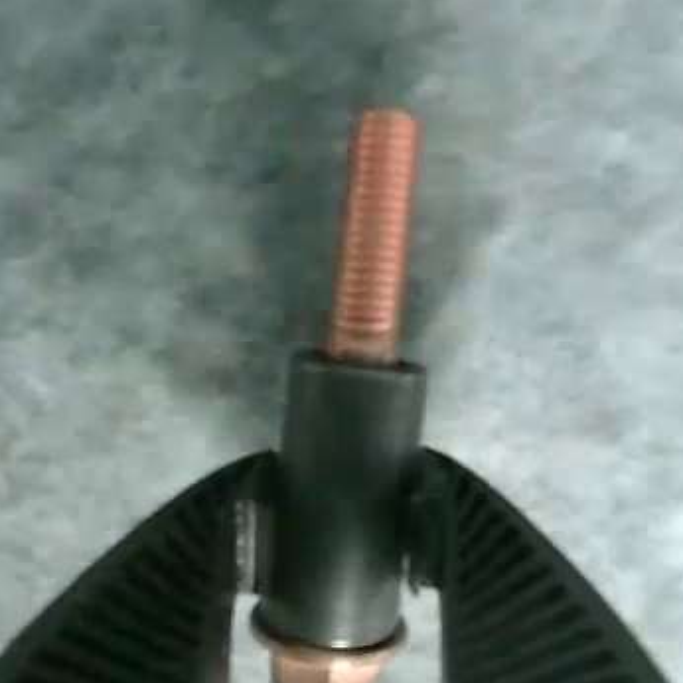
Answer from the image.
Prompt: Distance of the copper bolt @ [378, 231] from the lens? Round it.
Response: 12 centimeters.

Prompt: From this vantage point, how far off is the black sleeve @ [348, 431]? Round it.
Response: 12 centimeters.

